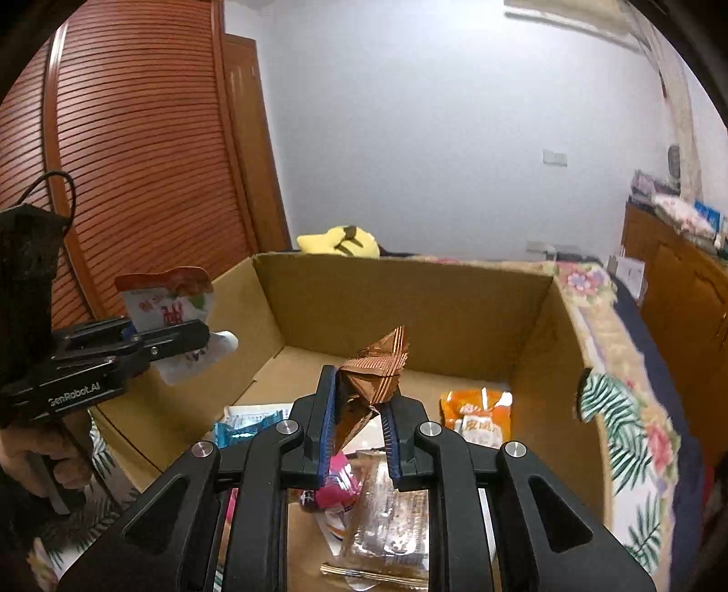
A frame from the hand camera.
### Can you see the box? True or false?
True.

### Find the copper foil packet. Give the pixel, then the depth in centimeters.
x=378, y=374, 9.5 centimetres

